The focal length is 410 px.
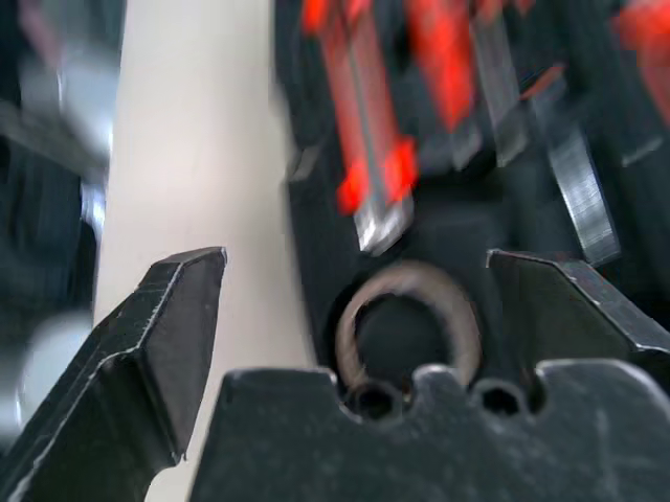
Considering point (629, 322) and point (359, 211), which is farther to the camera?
point (359, 211)

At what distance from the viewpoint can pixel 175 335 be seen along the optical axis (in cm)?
6.9

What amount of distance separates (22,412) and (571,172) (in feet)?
1.162

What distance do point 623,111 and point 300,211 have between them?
0.446 ft

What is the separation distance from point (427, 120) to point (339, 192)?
0.048 m

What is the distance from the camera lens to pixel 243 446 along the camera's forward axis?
0.138 ft

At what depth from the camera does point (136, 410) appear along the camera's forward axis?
0.061m

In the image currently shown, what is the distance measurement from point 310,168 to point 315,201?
0.013m

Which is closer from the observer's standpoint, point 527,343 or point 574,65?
point 527,343

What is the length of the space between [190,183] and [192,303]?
125 millimetres

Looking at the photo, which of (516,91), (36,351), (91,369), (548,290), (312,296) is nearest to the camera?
(91,369)

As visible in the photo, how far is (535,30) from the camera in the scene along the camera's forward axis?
0.602ft

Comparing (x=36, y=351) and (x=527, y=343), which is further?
(x=36, y=351)

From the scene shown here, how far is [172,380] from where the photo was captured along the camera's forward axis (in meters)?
0.067

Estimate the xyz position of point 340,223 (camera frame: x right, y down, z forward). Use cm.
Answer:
(0.3, -1.0, 15.6)

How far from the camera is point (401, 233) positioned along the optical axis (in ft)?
0.523

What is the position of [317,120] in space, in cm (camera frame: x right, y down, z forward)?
(-0.6, -5.1, 16.3)

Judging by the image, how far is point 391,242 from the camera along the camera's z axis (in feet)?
0.518

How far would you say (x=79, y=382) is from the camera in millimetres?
55

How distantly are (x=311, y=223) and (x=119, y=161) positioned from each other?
10.5 cm

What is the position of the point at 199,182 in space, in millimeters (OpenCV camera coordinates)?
(-61, -31, 189)

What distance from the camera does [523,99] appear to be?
0.566ft

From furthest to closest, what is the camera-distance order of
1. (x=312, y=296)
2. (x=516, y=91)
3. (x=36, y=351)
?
(x=36, y=351) → (x=516, y=91) → (x=312, y=296)
